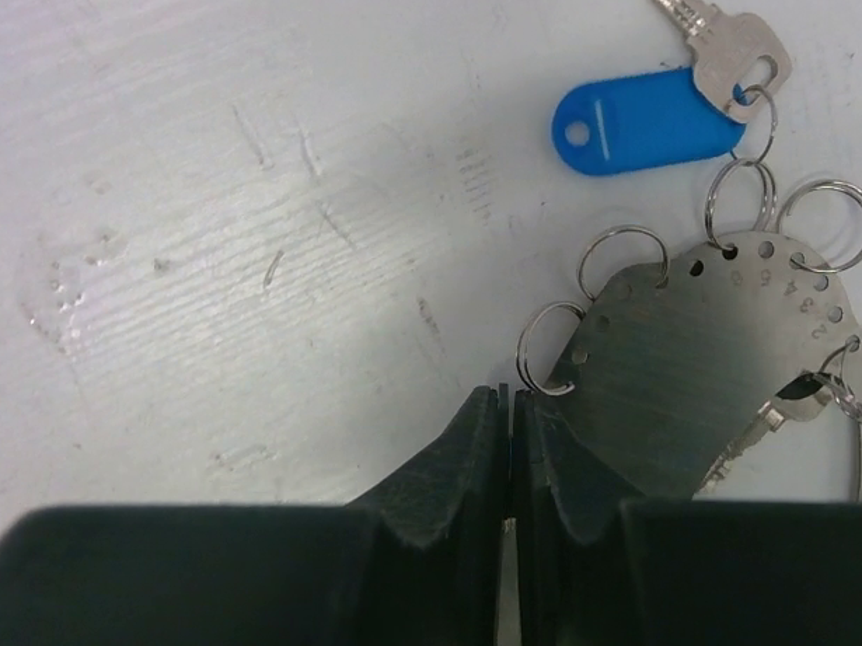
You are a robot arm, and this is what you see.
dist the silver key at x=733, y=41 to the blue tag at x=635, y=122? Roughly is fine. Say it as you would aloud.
three centimetres
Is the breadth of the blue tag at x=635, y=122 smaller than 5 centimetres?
yes
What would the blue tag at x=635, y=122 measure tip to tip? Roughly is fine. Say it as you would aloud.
four centimetres
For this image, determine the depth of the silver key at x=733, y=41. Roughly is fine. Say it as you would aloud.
fifteen centimetres
